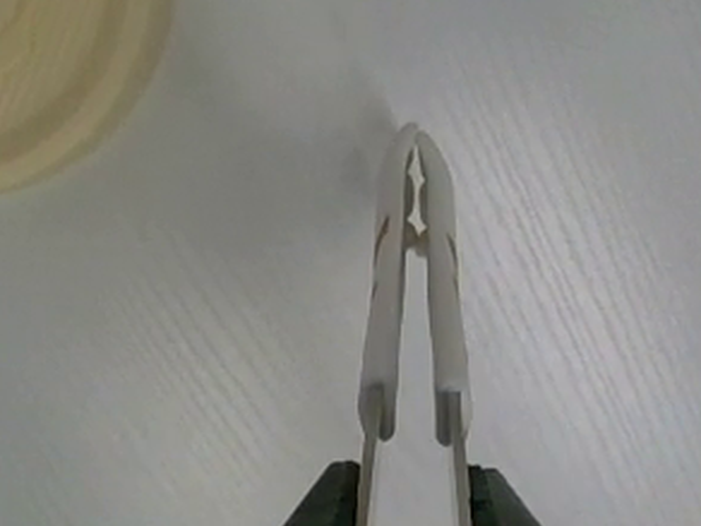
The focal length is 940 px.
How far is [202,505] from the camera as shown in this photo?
267 mm

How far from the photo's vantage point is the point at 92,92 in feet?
0.776

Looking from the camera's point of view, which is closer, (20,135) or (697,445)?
(20,135)

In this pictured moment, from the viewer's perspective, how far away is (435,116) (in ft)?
0.833

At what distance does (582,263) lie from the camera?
259 mm

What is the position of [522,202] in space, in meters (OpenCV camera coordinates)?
(0.047, -0.016, 0.257)

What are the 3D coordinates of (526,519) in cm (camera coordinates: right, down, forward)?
(2.2, 3.2, 11.4)

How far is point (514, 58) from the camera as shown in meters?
0.252

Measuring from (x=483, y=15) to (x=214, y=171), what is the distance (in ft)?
0.267

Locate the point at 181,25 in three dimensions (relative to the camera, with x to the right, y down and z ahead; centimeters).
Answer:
(-4.2, -6.0, 25.0)

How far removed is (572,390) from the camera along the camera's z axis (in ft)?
0.865

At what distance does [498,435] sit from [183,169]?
114 mm

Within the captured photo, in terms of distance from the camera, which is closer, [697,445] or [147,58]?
[147,58]

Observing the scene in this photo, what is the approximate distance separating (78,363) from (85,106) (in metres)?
0.070

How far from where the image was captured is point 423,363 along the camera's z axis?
26.3 centimetres

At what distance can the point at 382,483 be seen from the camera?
26.7 cm

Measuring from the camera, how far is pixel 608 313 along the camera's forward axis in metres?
0.261

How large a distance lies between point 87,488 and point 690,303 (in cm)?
17.9

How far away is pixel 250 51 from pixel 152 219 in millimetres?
51
